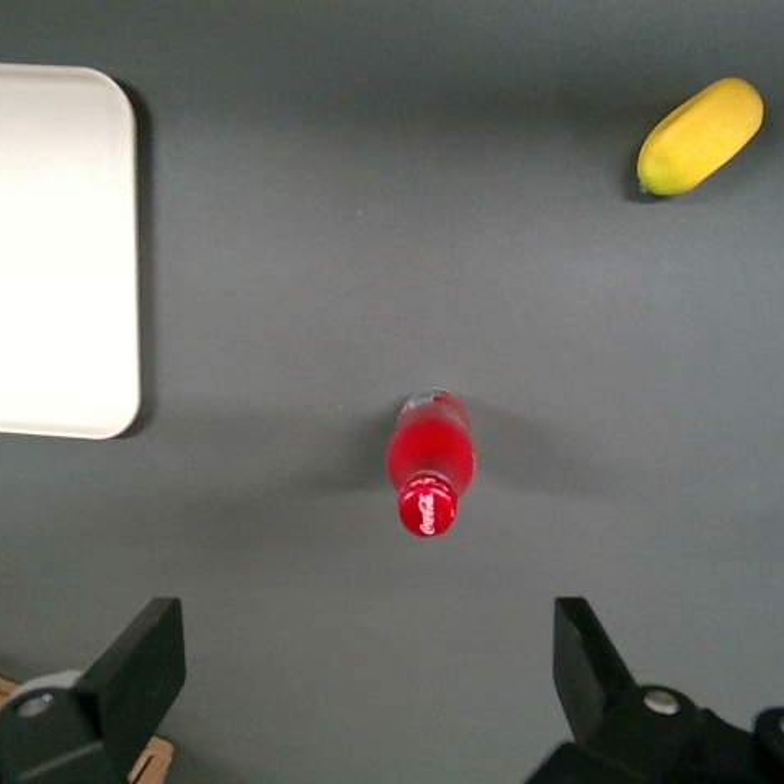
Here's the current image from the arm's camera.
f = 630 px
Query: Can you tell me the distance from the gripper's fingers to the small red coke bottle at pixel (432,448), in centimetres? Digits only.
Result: 18.5
